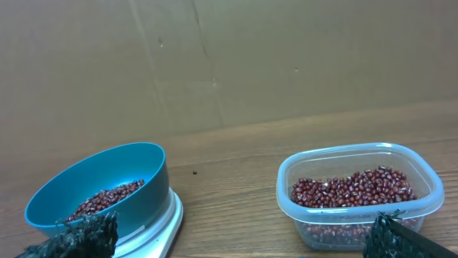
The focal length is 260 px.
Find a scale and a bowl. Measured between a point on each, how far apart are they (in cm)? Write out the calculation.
Scale: pixel (143, 247), depth ≈ 31.1 cm
Bowl: pixel (332, 227), depth ≈ 25.1 cm
Offset across the image ≈ 21.1 cm
Depth offset = 31.1 - 25.1 = 6.0 cm
Straight-line distance = √(offset across the image² + depth offset²) = √(21.1² + 6.0²) = 21.9 cm
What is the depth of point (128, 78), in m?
0.627
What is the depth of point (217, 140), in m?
0.594
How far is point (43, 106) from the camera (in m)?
0.689
